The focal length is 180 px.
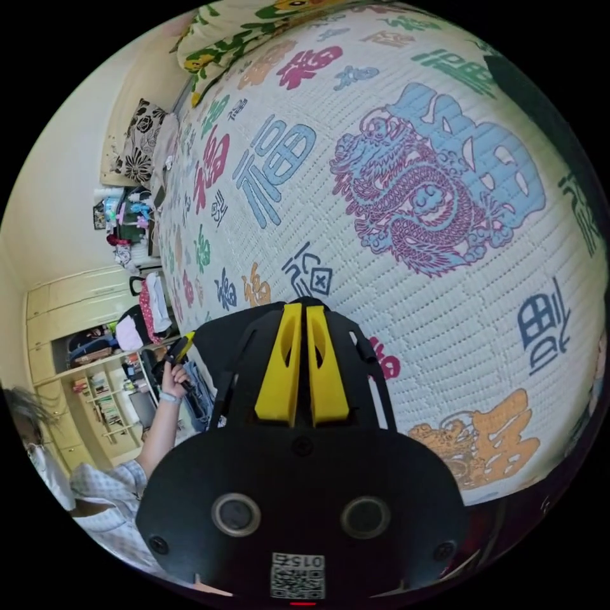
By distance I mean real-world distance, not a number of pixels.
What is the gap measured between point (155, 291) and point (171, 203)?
0.931 m

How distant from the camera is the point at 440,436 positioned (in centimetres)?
13.6

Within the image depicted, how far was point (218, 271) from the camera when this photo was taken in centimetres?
34.5

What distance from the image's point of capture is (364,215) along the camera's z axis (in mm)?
146

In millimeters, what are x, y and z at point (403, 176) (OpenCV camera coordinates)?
(82, -114, 115)

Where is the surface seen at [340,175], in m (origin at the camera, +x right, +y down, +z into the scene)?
(0.033, -0.134, 0.149)

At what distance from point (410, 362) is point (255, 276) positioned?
0.232m

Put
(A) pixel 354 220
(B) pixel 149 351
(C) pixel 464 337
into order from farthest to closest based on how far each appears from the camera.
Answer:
(B) pixel 149 351 > (A) pixel 354 220 > (C) pixel 464 337

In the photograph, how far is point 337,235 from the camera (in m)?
0.168

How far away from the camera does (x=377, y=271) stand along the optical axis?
152 millimetres

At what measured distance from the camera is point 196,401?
0.669 metres

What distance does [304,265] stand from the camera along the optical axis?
202 mm

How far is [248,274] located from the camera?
0.273 m

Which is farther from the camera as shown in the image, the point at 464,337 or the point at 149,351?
the point at 149,351

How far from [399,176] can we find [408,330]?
137 mm

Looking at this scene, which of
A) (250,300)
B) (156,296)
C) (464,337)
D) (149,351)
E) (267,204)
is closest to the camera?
(464,337)

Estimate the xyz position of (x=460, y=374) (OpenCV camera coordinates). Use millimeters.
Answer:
(137, 58, 119)

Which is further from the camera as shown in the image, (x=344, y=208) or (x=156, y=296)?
(x=156, y=296)

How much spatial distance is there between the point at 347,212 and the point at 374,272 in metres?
0.063

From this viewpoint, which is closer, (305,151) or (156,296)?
(305,151)

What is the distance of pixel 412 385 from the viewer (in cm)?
15.2

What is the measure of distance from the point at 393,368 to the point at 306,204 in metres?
0.196

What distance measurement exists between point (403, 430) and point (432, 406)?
50 millimetres
